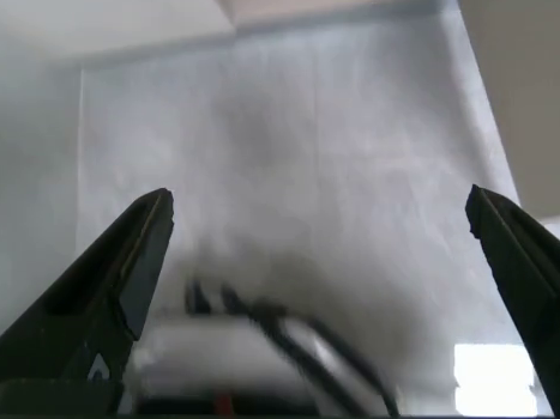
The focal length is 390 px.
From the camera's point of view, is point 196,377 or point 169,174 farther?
point 169,174

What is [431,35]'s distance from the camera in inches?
28.80

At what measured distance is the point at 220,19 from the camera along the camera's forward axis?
0.681 meters

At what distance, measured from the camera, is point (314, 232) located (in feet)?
2.479

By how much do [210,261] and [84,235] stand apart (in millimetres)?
315

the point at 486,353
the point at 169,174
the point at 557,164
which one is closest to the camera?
the point at 557,164

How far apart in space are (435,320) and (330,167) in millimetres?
339

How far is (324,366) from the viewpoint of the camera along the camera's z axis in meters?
0.500

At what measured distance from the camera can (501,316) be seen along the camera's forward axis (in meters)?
0.649

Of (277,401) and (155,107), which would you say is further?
(155,107)

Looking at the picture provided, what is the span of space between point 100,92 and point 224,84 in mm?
304

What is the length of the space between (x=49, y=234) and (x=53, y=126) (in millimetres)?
228

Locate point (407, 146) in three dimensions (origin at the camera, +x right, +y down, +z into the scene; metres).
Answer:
(0.239, -0.118, 0.726)

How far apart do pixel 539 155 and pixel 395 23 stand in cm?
43.1

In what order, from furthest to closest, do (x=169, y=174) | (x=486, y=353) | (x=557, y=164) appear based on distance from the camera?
1. (x=169, y=174)
2. (x=486, y=353)
3. (x=557, y=164)

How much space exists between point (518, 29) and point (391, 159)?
0.336 m

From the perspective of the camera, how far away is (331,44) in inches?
30.83

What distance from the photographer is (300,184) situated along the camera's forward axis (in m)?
0.775

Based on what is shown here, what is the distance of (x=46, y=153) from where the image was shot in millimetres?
828

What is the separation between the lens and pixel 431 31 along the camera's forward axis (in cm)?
73.2

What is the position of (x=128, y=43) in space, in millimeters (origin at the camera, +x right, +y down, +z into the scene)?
(-290, -321, 762)

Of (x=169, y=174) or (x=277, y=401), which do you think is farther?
(x=169, y=174)

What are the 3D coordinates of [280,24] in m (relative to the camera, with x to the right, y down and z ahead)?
(0.001, -0.377, 0.793)
